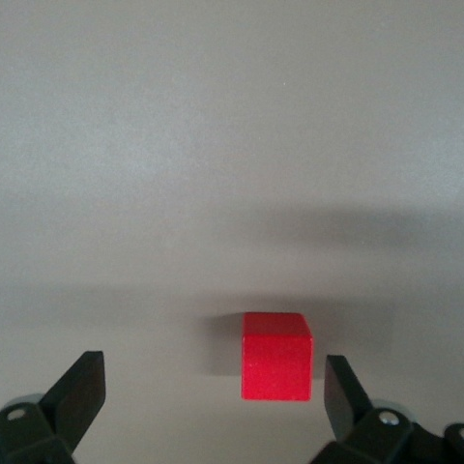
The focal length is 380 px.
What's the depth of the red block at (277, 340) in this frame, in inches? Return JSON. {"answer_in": 10.3}
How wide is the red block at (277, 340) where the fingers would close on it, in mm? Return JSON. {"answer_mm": 48}
